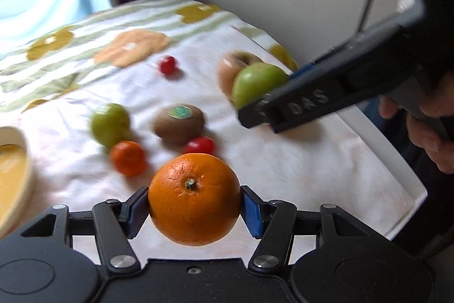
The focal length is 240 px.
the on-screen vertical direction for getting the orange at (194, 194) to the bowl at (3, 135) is up
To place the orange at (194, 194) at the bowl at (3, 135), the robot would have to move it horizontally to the left in the image.
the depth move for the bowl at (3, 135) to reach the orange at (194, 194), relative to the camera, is closer
